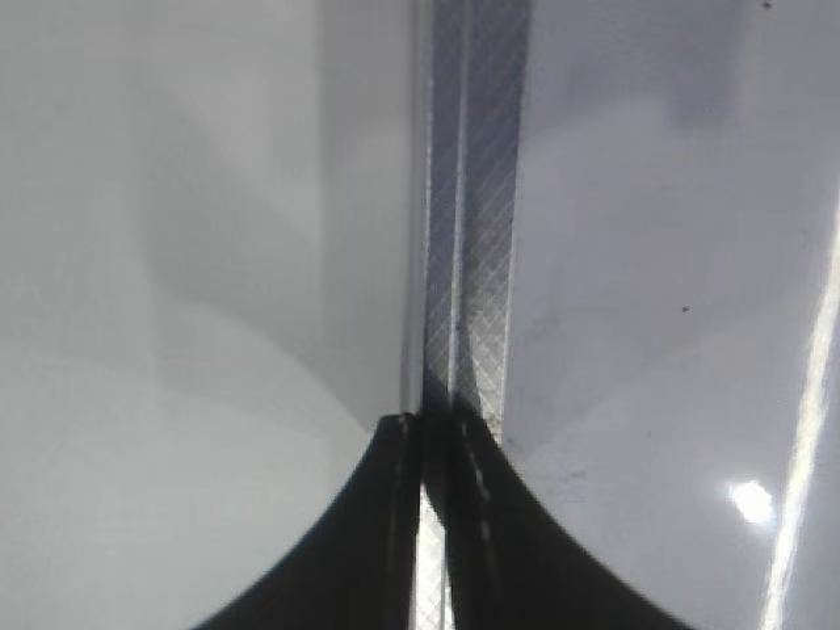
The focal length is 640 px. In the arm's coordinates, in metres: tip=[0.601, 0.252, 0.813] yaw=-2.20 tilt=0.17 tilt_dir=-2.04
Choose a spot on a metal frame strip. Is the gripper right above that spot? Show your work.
Metal frame strip: at (475, 263)
Going straight down, the gripper lands at: (429, 465)
Error right in the picture ~ 0.007 m
Error up in the picture ~ 0.042 m
Picture right, in the arm's axes = (cos(yaw), sin(yaw)) = (cos(-2.20), sin(-2.20)) = (-0.589, -0.808)
Picture up, in the arm's axes = (-sin(yaw), cos(yaw)) = (0.808, -0.589)
Move = error right * picture right + error up * picture up = 0.007 * (-0.589, -0.808) + 0.042 * (0.808, -0.589) = (0.030, -0.030) m
Goal = tip + move = (0.601, 0.252) + (0.030, -0.030) = (0.631, 0.222) m
Length of the move = sqrt(0.030**2 + (-0.030)**2) = 0.042 m
Lined up (within 0.02 m)? 0.042 >= 0.02, so no
